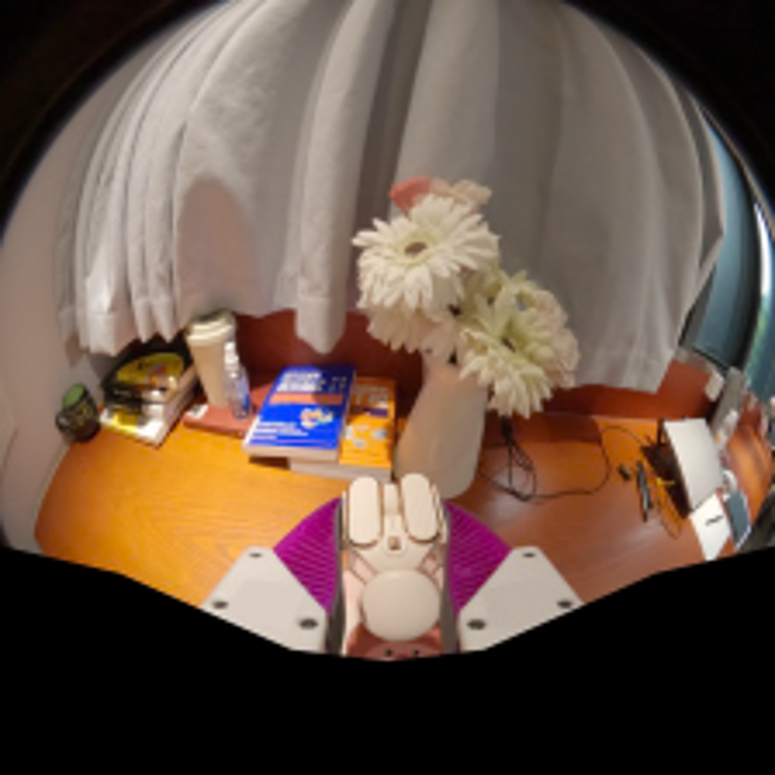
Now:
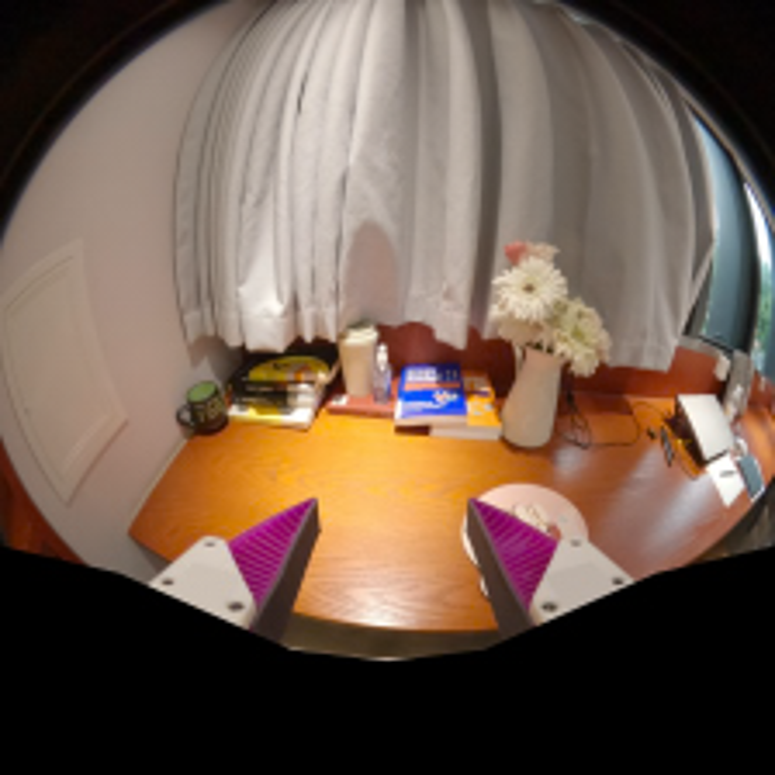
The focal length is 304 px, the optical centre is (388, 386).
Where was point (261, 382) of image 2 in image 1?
[124, 385]
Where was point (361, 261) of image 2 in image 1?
[198, 230]
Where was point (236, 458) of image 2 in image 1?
[96, 474]
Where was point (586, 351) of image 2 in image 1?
[527, 369]
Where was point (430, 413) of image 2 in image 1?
[286, 441]
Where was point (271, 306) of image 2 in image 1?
[103, 299]
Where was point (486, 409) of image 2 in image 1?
[374, 438]
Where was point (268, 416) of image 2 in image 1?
[126, 427]
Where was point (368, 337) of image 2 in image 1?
[214, 332]
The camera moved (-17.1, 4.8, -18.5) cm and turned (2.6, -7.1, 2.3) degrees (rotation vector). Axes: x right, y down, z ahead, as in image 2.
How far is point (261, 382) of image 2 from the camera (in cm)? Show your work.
Match in image 1: (124, 385)
Lens distortion: too large to triangulate
Depth ≈ 66.6 cm
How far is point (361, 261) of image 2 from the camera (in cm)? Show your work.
Match in image 1: (198, 230)
Lens distortion: too large to triangulate
Depth ≈ 52.4 cm
